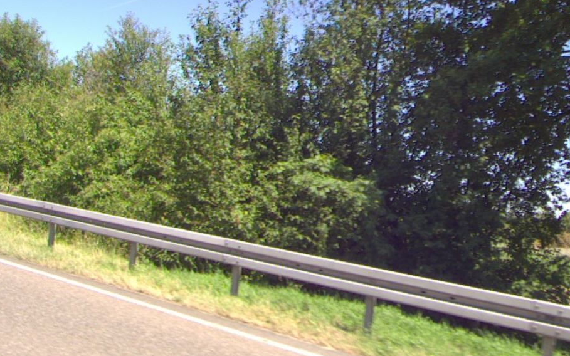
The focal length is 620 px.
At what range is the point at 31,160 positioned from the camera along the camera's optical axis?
1689 centimetres

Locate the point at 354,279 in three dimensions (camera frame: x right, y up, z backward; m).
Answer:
(0.80, -1.11, -6.99)

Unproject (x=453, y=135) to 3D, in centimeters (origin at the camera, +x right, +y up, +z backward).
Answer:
(274, 66, -985)

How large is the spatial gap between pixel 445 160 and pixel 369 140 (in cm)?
151

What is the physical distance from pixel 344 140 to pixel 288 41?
264cm

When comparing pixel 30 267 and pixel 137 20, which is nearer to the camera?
pixel 30 267

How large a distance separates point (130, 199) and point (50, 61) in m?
11.3

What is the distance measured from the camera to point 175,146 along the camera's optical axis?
13.0 m

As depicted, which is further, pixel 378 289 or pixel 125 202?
pixel 125 202

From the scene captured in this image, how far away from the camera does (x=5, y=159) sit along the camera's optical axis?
56.1ft

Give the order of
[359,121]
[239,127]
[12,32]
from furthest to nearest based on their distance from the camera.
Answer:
[12,32] > [239,127] > [359,121]

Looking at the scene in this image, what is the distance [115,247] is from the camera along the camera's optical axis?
12.7 m

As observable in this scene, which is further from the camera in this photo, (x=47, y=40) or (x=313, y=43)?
(x=47, y=40)

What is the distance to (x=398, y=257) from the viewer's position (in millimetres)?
10325

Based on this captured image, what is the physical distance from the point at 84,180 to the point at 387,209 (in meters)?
7.09

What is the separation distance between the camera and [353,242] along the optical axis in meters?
10.4

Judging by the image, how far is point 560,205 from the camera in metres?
13.5

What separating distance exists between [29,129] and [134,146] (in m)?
4.18

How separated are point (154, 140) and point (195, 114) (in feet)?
3.78

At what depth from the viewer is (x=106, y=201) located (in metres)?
12.9

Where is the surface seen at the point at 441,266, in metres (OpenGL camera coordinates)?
(2.51, -1.37, -9.65)

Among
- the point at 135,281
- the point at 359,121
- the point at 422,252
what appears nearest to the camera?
the point at 135,281

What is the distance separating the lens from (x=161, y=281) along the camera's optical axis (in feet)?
27.1
